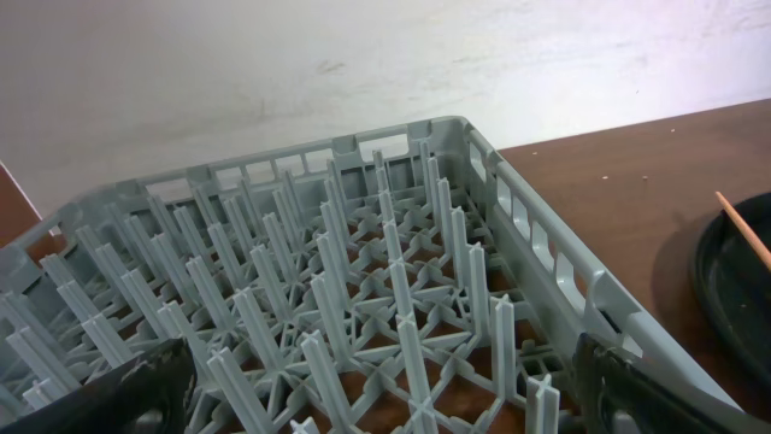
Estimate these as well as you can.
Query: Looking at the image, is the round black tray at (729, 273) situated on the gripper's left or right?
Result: right
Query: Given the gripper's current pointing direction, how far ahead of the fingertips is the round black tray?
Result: about 18.8cm
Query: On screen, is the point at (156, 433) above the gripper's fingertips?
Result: no
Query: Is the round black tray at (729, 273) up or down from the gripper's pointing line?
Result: down
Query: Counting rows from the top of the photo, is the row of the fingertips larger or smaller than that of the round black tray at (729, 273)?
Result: larger
